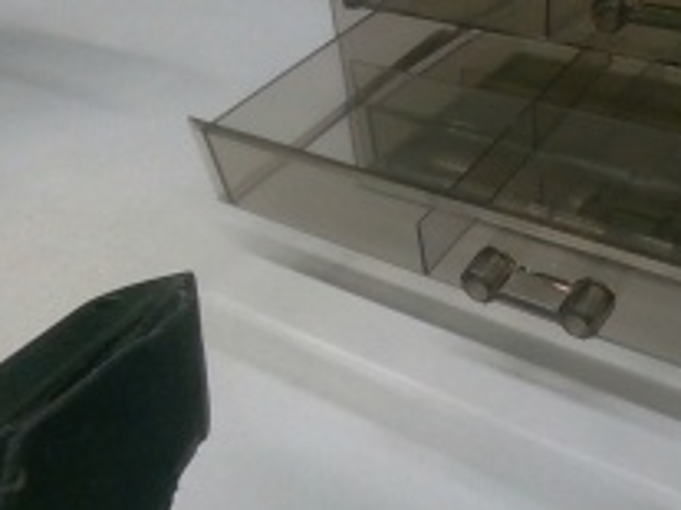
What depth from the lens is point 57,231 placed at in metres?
0.301

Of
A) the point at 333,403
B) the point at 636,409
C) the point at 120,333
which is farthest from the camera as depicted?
the point at 333,403

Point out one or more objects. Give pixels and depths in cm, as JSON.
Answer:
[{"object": "small bar handle", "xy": [541, 294], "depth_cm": 16.1}]

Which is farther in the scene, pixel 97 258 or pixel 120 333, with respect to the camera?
pixel 97 258

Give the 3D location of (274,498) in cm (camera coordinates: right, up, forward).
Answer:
(-1.6, -6.2, 18.6)

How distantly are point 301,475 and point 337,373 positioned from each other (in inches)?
1.38

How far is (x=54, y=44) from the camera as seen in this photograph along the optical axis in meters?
0.466

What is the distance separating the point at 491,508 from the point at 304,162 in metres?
0.104

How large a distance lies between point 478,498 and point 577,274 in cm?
6.2

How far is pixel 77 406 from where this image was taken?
2.69 inches

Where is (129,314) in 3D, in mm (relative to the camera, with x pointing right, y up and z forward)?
(-22, -6, 81)

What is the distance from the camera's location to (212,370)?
22.5 centimetres

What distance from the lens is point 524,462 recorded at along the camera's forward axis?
0.179 meters

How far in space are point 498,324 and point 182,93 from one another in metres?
0.234

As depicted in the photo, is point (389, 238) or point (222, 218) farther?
point (222, 218)

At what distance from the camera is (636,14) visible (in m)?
0.181

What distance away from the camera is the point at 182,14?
48.5 cm

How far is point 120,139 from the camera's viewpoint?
0.356 m
